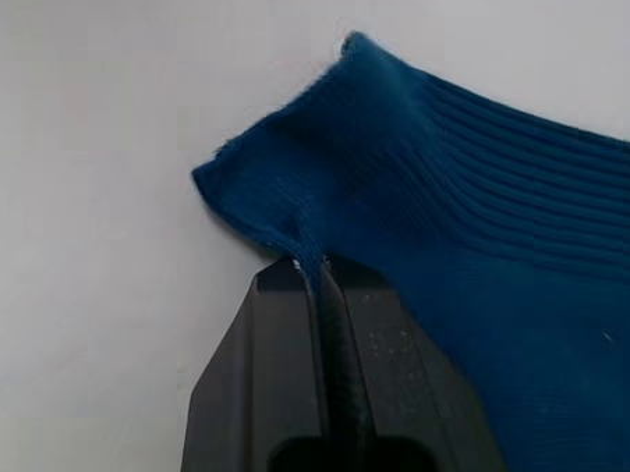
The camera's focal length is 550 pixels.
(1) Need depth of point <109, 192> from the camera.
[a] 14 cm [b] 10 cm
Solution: b
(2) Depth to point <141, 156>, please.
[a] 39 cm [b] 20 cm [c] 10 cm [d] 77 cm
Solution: c
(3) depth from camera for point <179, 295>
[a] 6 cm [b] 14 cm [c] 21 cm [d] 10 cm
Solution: d
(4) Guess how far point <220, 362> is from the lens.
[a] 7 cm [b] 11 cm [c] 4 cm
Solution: a
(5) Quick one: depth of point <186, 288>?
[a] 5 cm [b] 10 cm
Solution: b
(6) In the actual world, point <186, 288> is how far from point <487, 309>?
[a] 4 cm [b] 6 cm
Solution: b
